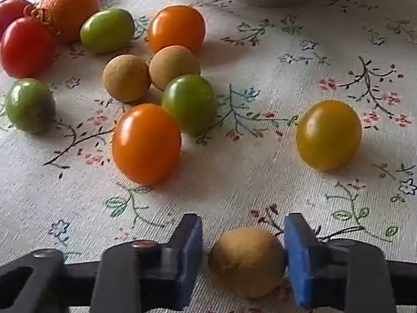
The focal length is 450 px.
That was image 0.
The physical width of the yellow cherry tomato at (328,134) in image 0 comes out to 2.9 centimetres.
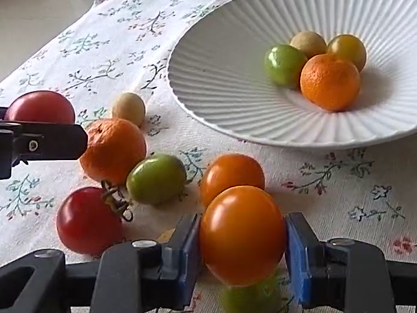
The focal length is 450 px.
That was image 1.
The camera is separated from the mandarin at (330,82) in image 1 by 25.9 centimetres.
